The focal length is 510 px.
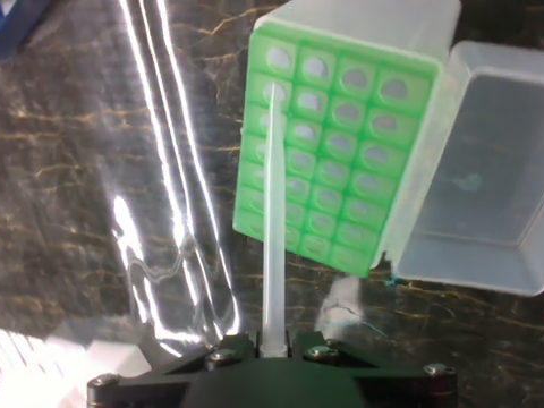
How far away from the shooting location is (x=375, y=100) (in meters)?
0.222

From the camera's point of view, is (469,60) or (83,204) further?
(83,204)

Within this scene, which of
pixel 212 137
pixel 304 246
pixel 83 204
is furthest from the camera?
pixel 83 204

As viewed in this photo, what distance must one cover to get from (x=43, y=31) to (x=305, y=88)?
1.052 ft

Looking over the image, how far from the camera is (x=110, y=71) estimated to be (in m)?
0.447

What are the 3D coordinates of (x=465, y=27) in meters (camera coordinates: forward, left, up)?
(0.318, -0.120, 0.110)

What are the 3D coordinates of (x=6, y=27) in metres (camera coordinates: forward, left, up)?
(0.413, 0.212, 0.141)

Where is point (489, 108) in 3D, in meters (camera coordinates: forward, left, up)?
(0.334, -0.142, 0.063)

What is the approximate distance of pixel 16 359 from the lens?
876 mm

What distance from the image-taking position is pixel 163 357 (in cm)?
68.7

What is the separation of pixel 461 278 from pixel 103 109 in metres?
0.348

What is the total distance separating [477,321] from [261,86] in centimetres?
31.6

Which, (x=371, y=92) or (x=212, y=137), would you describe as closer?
(x=371, y=92)

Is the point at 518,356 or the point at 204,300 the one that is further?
the point at 204,300

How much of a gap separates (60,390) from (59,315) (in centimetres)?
17.1

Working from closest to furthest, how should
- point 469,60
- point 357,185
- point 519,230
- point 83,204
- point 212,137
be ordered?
1. point 469,60
2. point 357,185
3. point 519,230
4. point 212,137
5. point 83,204

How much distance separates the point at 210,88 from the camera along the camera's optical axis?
41.7cm

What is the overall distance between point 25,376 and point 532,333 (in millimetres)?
805

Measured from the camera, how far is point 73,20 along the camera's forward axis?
43.2cm

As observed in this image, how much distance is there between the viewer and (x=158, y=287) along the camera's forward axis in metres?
0.601

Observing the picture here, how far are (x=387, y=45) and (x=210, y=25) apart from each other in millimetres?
208

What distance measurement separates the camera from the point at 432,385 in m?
0.119

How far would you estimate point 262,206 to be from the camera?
0.280m
